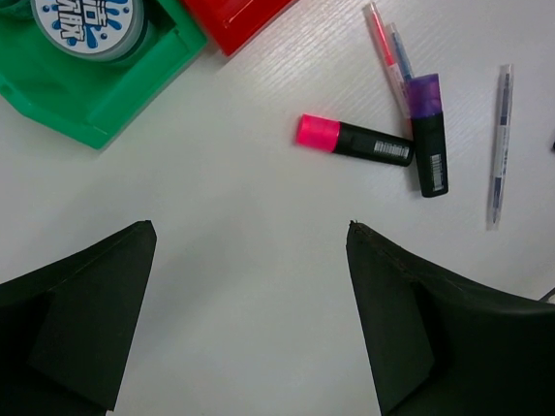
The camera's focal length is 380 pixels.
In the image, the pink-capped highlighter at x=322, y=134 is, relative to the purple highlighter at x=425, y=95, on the left.
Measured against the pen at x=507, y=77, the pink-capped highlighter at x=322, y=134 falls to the left in the image.
